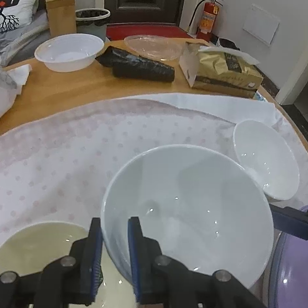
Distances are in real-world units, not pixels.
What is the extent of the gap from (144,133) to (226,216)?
0.554 ft

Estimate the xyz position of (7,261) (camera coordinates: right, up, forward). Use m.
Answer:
(-0.111, -0.084, 0.106)

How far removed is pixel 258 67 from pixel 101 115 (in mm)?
1716

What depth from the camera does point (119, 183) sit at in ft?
0.430

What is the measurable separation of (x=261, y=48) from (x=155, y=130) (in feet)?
5.473

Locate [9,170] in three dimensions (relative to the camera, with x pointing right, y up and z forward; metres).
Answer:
(-0.184, -0.018, 0.205)

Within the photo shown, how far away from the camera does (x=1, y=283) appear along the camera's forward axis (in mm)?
46

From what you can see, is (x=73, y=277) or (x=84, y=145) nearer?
(x=73, y=277)

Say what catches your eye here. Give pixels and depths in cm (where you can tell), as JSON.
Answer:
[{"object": "clear plastic dish", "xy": [154, 46]}, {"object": "gold tissue pack", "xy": [224, 74], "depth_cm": 34.1}, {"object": "purple basin", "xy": [305, 279]}, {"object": "cream bowl", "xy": [39, 254], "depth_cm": 12.6}, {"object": "large white bowl", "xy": [188, 211], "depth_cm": 16.7}, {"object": "white plastic bowl", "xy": [70, 51], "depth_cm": 38.0}]

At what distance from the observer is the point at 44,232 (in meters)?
0.126

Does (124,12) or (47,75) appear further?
(124,12)

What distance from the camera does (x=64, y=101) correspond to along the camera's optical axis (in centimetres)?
29.3

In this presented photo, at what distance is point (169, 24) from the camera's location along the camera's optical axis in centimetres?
187.0

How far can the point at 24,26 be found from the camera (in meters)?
0.743

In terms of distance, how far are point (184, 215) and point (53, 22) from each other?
89.0cm

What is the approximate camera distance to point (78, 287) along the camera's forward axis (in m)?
0.060

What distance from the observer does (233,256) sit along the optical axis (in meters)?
0.131

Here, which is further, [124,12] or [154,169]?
[124,12]
